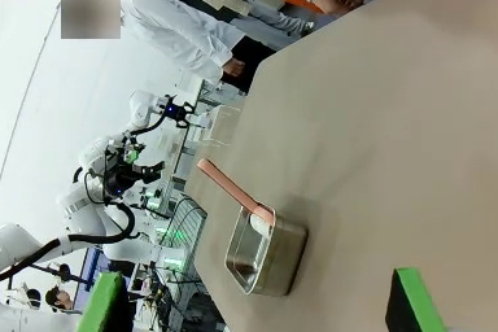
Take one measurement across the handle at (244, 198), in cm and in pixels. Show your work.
Physical span ≈ 14.5 cm
Opposite edges: (199, 160), (274, 224)
Apparent span = sqrt((274 - 199)^2 + (224 - 160)^2) = 99 px
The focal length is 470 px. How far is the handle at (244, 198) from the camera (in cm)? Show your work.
Distance from the camera = focal length * physical span / apparent span = 470 * 14.5 / 99 = 68.8 cm
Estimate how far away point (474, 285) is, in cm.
33.3
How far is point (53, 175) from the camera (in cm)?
399.5
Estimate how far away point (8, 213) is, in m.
3.888
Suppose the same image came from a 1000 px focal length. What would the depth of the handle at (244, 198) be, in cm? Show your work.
Distance from the camera = focal length * physical span / apparent span = 1000 * 14.5 / 99 = 146.5 cm
